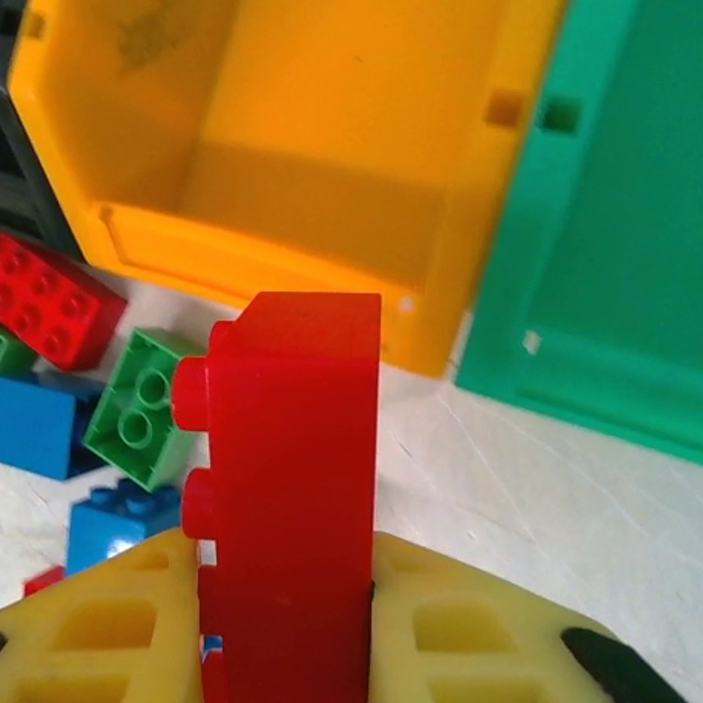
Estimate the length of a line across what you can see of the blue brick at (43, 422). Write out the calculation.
Real size ≈ 3.8 cm
Endpoints: (43, 373), (43, 475)
Apparent size = 475 − 373 = 102 px
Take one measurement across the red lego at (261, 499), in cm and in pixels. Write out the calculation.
Real size ≈ 2.4 cm
Endpoints: (185, 497), (374, 502)
Apparent size = √((374 − 185)² + (502 − 497)²) = 189 px
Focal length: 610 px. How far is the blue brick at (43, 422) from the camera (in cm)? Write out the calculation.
Depth = focal length × real size ÷ apparent size = 610 × 3.8 ÷ 102 = 22.7 cm
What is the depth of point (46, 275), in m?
0.225
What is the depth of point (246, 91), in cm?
21.0
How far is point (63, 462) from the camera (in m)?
0.211
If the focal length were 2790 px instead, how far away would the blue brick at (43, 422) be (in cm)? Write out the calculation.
Depth = focal length × real size ÷ apparent size = 2790 × 3.8 ÷ 102 = 103.9 cm
